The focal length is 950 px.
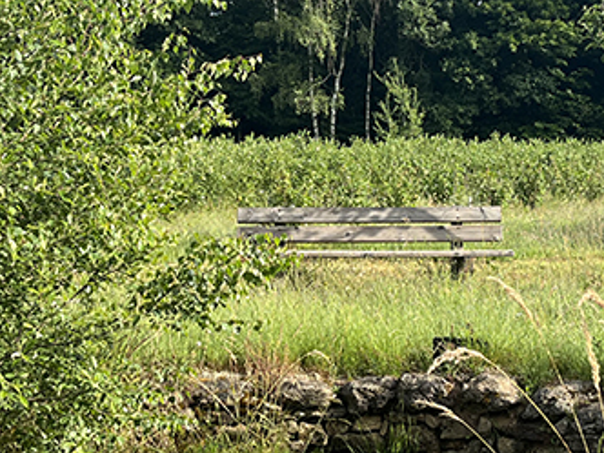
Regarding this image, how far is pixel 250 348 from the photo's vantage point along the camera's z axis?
21.2ft

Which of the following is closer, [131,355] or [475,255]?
[131,355]

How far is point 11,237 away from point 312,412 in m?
2.87

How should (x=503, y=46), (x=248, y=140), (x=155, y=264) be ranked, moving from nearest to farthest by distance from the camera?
(x=155, y=264) → (x=248, y=140) → (x=503, y=46)

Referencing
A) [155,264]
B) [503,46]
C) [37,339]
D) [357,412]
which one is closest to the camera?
[37,339]

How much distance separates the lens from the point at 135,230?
15.3 ft

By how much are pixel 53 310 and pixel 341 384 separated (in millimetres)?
2457

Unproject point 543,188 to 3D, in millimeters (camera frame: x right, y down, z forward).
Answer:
(5127, -826, 20595)

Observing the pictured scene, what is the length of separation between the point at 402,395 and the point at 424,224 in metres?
5.69

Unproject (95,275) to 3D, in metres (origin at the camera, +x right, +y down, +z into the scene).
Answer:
(-1.03, 0.24, 4.69)

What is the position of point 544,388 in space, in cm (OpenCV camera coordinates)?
(147, 98, 589)

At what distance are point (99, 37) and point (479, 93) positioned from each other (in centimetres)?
3890

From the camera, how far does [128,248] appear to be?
470 centimetres

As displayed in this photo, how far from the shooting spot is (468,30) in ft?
142

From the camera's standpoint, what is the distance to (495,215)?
1138 centimetres

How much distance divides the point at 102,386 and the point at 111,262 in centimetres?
61

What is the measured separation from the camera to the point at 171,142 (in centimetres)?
482

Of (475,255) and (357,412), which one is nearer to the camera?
(357,412)

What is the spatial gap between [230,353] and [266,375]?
39 cm

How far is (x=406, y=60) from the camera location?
43.0 metres

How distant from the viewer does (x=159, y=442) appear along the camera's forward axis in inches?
234

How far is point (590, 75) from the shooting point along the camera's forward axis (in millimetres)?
41582

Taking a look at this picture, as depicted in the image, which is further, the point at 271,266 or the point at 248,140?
the point at 248,140
